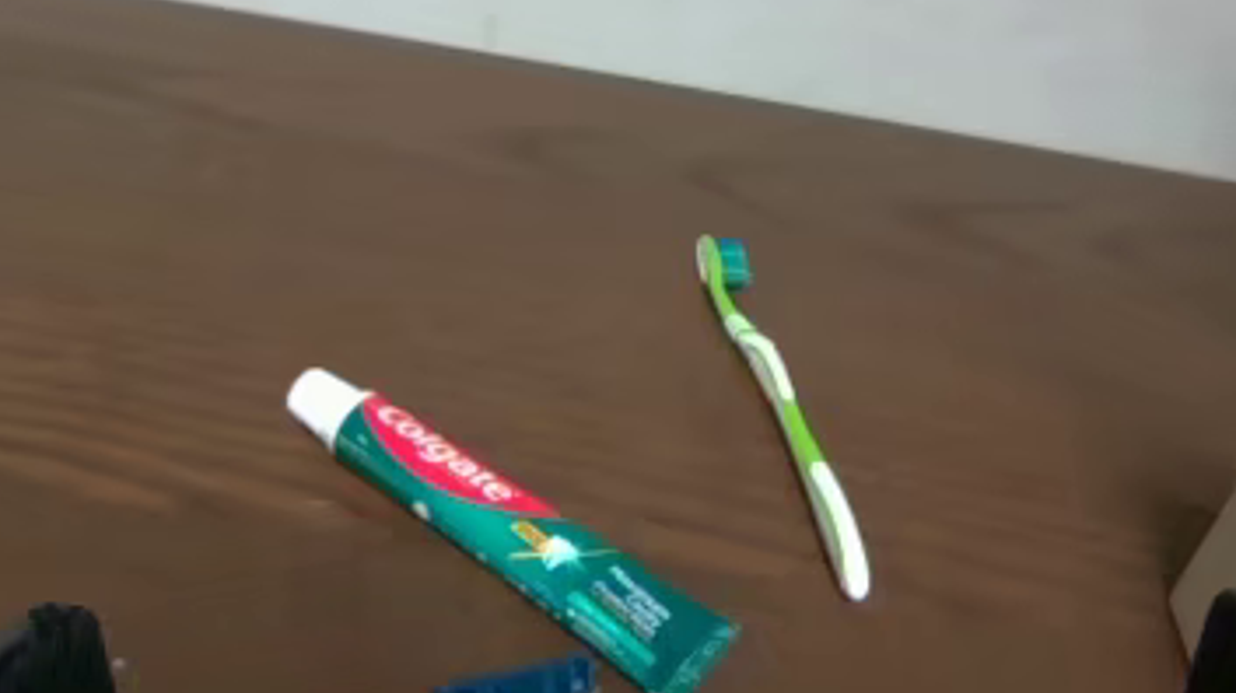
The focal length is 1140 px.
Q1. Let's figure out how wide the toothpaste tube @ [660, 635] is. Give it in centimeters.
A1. 2.3 centimeters

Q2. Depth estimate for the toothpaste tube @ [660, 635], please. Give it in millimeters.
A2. 292 millimeters

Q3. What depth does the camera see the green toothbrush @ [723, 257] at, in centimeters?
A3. 45.3 centimeters

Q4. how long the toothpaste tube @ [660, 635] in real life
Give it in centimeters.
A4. 14.6 centimeters

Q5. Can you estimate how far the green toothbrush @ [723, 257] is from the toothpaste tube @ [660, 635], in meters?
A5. 0.190 meters

